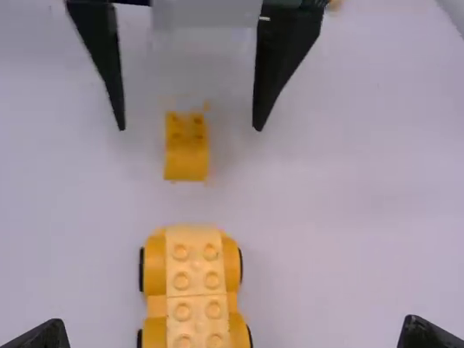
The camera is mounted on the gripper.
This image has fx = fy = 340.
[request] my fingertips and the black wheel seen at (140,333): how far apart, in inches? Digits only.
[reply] 3.8
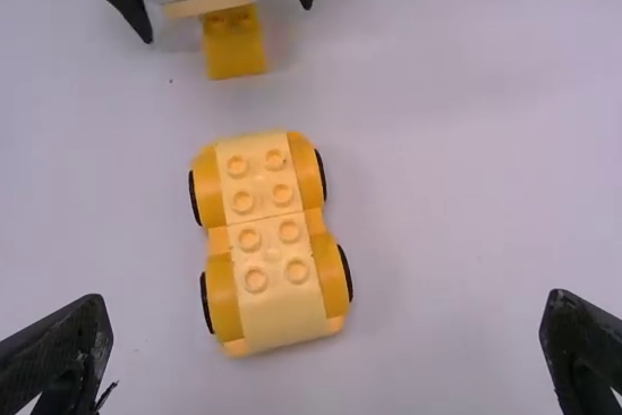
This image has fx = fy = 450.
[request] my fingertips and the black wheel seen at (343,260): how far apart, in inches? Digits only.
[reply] 3.7
